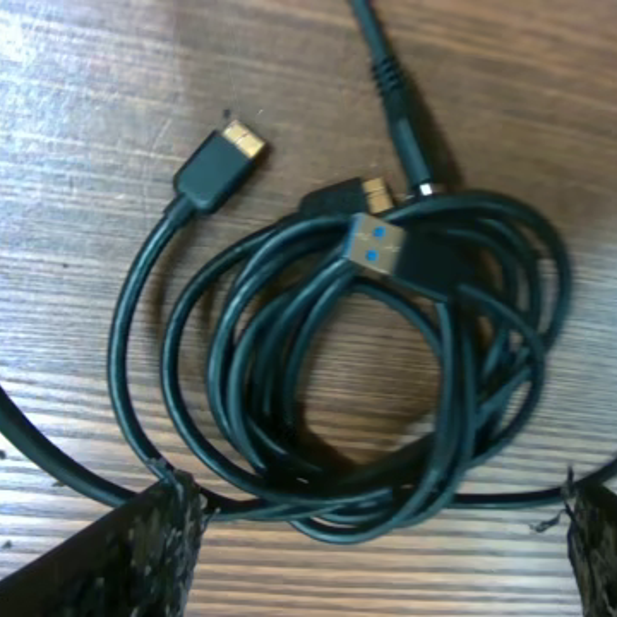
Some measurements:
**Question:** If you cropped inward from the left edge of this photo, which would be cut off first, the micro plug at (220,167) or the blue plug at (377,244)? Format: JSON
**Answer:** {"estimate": "the micro plug"}

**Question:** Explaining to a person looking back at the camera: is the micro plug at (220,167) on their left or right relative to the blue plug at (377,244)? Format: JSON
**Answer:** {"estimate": "right"}

